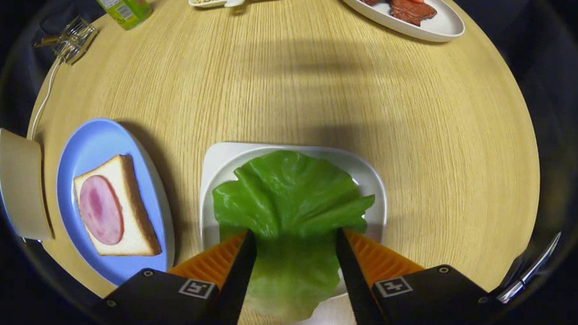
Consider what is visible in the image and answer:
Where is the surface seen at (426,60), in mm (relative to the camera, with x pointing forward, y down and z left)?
(175, -132, -157)

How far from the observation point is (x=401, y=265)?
3.38 inches

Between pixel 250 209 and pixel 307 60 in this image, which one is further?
pixel 307 60

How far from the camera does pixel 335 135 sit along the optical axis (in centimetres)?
16.6

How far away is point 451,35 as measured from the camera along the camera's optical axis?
0.15 meters

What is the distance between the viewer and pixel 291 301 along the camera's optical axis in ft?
0.42

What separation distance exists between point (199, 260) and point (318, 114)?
0.15 metres

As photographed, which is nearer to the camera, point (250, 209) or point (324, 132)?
point (250, 209)

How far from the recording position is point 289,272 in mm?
133

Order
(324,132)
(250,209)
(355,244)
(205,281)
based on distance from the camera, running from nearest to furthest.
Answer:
1. (205,281)
2. (355,244)
3. (250,209)
4. (324,132)

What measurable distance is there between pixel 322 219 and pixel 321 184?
0.094 feet

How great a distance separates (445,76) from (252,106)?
0.22 metres

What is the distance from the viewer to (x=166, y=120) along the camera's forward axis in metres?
0.17

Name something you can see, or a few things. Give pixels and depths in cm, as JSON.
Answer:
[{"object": "lettuce leaf", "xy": [291, 202], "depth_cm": 14.4}, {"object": "white tray", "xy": [217, 166], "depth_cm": 16.0}]

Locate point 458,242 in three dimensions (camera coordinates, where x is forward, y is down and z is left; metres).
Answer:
(0.145, 0.099, -0.169)

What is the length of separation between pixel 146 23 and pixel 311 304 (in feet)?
1.53

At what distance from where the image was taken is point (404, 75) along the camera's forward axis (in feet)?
0.57

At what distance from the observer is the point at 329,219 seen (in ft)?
0.47
